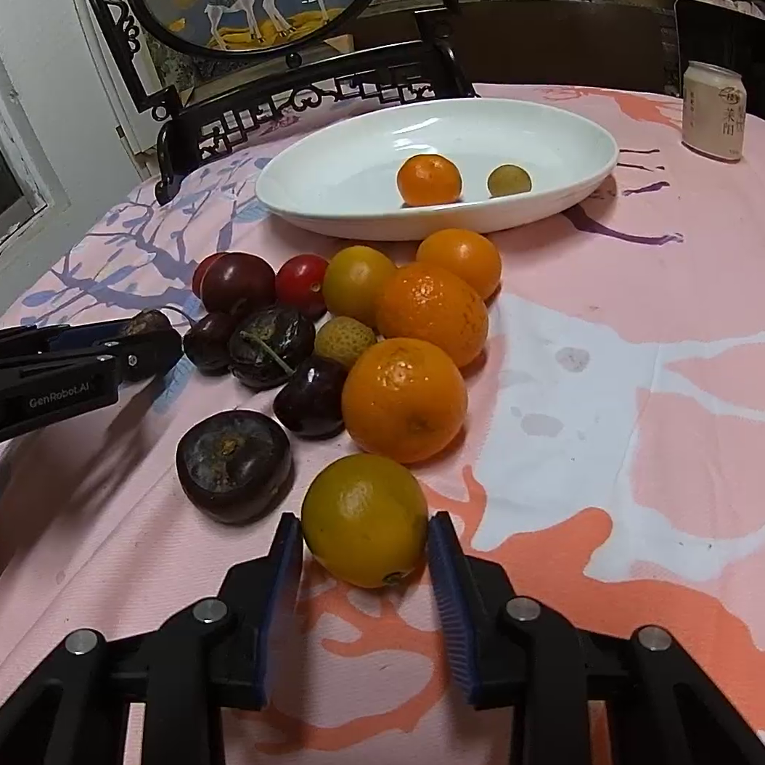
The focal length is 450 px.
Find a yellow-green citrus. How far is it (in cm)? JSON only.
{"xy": [366, 518], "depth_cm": 11.3}
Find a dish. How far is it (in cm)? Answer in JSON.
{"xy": [346, 165], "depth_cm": 33.5}
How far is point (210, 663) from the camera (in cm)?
6.7
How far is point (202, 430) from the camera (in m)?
0.155
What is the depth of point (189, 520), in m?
0.159
